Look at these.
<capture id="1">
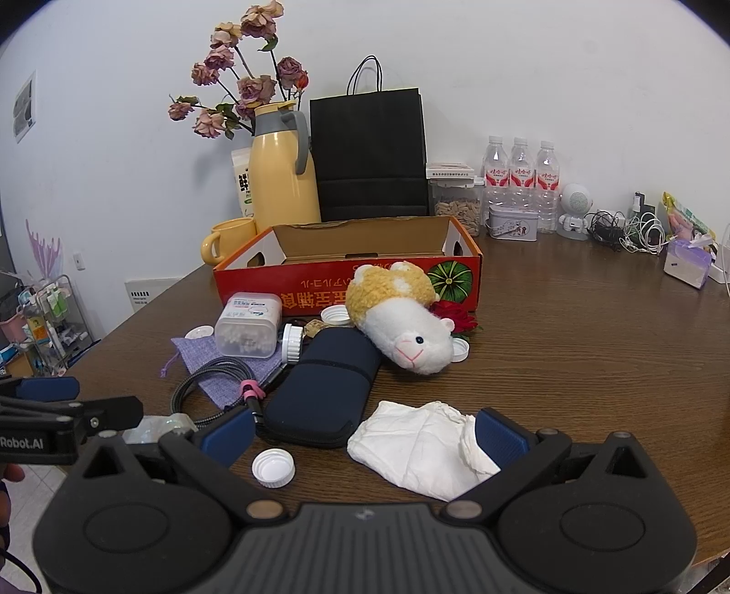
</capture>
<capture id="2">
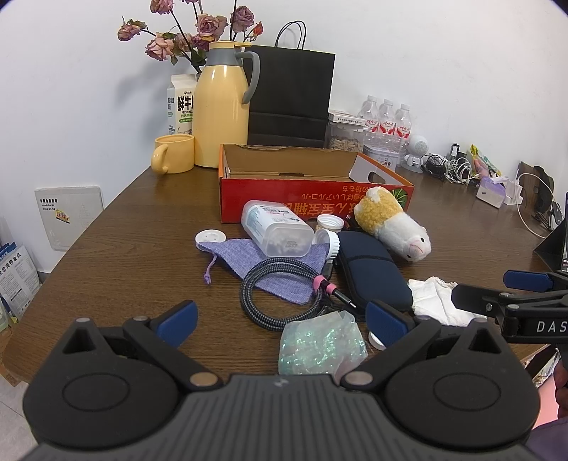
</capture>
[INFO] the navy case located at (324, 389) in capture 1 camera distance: 25.9 cm
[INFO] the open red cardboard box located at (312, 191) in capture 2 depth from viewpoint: 38.4 cm
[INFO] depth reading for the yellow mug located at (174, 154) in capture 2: 53.6 cm
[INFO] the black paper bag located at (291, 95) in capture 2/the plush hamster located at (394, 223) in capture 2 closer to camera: The plush hamster
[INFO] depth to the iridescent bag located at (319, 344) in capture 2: 16.2 cm
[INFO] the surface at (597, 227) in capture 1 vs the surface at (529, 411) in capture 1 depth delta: 39.9 cm
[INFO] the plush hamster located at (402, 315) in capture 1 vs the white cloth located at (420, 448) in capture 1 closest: The white cloth
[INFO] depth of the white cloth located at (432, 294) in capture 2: 27.8 cm
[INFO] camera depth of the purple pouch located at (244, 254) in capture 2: 30.3 cm
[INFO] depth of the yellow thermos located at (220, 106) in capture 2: 53.0 cm
